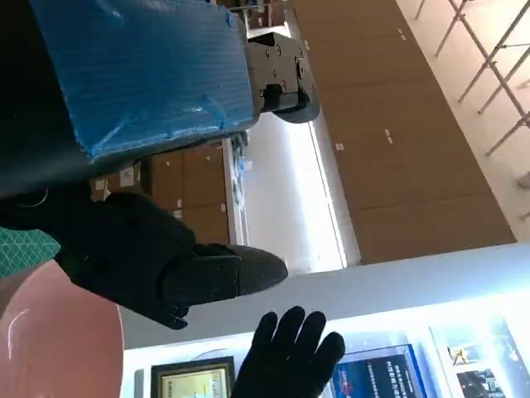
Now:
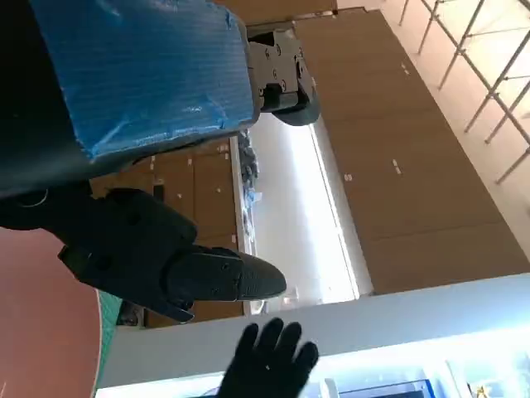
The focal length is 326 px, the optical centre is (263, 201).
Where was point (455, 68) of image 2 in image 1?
[453, 34]
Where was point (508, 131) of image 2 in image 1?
[502, 102]
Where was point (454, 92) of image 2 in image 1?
[450, 60]
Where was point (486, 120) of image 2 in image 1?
[481, 90]
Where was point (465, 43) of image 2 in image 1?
[465, 7]
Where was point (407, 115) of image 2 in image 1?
[401, 83]
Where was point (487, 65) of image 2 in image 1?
[485, 32]
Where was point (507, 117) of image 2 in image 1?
[502, 87]
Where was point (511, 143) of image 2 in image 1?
[503, 115]
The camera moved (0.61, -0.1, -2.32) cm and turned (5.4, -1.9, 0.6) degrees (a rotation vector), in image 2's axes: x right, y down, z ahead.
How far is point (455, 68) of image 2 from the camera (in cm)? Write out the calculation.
In image 1: (453, 34)
Lens distortion: small
Without the rotation = (453, 34) rotated by (-5.4, 1.9, -0.6) degrees = (458, 66)
Shift in x = 458 - 455 = 3 px, too small to triangulate
Estimated depth ≈ 280.7 cm
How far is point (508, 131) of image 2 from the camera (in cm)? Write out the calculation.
In image 1: (502, 102)
Lens distortion: small
Without the rotation = (502, 102) rotated by (-5.4, 1.9, -0.6) degrees = (512, 130)
Shift in x = 512 - 508 = 4 px, too small to triangulate
Estimated depth ≈ 239.7 cm
